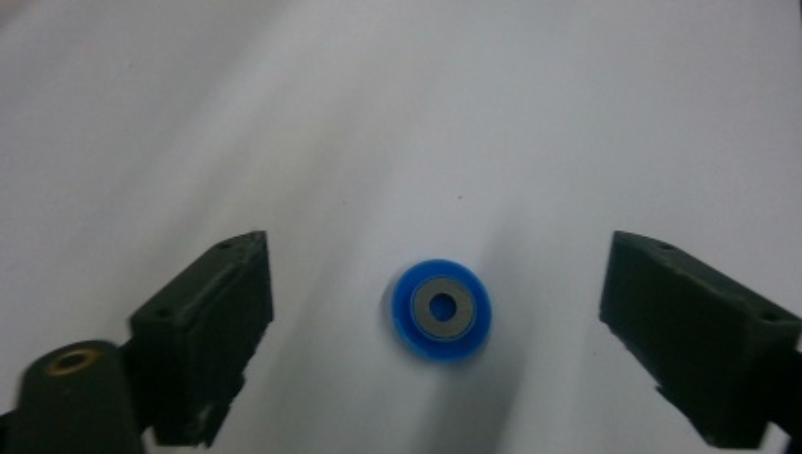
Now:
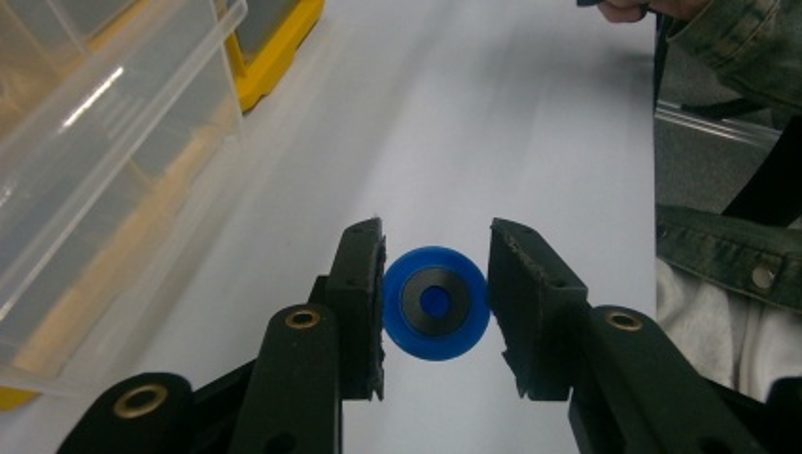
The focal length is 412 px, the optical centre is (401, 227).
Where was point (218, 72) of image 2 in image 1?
out of view
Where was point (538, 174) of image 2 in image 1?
[606, 17]
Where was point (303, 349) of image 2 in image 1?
on the gripper
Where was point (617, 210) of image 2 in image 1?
[741, 86]
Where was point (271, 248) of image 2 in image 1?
[93, 79]
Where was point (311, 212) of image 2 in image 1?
[187, 28]
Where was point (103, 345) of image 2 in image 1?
out of view
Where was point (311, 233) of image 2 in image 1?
[179, 61]
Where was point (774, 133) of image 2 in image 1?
out of view
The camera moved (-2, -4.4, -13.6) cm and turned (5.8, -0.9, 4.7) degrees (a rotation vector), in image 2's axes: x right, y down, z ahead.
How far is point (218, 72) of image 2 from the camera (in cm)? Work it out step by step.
Same point in image 1: out of view, so can't triangulate
Depth ≈ 30.0 cm
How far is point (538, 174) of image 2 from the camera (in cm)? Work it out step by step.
Same point in image 1: (606, 17)
Lens distortion: small
Without the rotation = (606, 17) rotated by (-5.8, 0.9, -4.7) degrees = (589, 50)
Shift in y = 50 − 174 = -124 px
Pixels from centre = 50 − 227 = -177 px
Depth = (focal length × move down − pixels from centre × move ahead) ÷ shift = (412 × (-4.4) − (-177) × (-13.6)) ÷ (-124) = (-1812.8 − 2407.2) ÷ (-124) = -4220 ÷ (-124) = 34.0 cm
